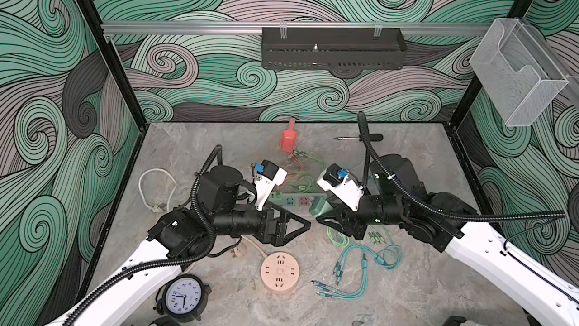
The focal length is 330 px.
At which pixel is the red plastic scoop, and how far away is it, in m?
(290, 136), 1.180 m
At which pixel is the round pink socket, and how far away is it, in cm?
(280, 272), 85.5 cm
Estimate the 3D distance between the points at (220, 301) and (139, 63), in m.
0.780
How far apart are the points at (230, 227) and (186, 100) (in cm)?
73.7
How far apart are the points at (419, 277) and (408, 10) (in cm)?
74.5
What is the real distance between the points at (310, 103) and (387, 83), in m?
0.282
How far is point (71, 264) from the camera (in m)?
0.873
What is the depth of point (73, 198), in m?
0.886
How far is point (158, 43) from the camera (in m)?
1.029
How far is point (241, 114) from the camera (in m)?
1.242
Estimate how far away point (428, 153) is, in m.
1.155
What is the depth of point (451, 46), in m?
1.030
